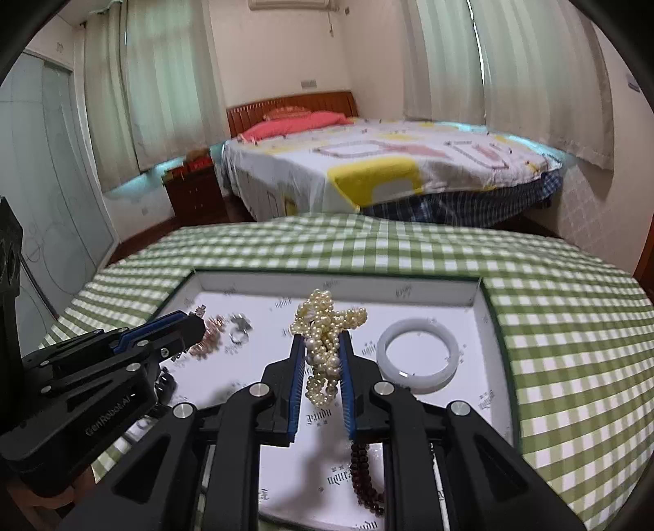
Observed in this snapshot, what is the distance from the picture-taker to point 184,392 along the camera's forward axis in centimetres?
18.7

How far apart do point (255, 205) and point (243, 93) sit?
5.436 feet

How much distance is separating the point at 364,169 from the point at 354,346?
37.4cm

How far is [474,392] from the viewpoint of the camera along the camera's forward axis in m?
0.15

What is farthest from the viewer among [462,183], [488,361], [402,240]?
[462,183]

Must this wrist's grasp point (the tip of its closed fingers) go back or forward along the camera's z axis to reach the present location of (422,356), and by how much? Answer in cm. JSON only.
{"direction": "forward", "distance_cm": 5.9}

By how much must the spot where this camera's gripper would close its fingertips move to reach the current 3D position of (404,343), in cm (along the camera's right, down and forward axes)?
(7.1, 1.8, 7.3)

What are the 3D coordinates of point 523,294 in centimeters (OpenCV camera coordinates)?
(23.4, 1.6, 21.7)

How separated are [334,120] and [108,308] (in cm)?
213.1

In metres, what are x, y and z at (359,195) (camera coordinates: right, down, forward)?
(0.078, -0.166, 0.463)

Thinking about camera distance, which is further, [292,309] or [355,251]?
[355,251]

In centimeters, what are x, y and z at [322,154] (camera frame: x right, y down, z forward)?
(0.8, -33.0, 59.7)

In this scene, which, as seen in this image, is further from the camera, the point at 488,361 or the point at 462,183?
the point at 462,183

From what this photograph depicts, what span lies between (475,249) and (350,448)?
0.28 metres

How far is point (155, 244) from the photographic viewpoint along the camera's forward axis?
1.791 ft

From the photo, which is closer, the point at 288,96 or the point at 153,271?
the point at 153,271

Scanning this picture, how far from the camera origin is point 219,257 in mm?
374

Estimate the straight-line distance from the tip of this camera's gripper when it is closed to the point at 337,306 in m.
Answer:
0.12

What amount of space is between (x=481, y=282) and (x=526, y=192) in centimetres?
97.8

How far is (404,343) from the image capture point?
0.662 ft

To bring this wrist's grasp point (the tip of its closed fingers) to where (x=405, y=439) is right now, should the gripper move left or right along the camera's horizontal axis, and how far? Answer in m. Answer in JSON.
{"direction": "right", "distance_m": 0.021}

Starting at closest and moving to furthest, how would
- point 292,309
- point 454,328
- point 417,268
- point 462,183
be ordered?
point 454,328 < point 292,309 < point 417,268 < point 462,183

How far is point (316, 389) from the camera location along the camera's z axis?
0.359 feet

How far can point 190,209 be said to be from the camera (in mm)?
1870

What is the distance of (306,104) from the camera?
210.4cm

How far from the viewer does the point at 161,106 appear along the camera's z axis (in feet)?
4.84

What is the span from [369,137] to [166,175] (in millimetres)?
1692
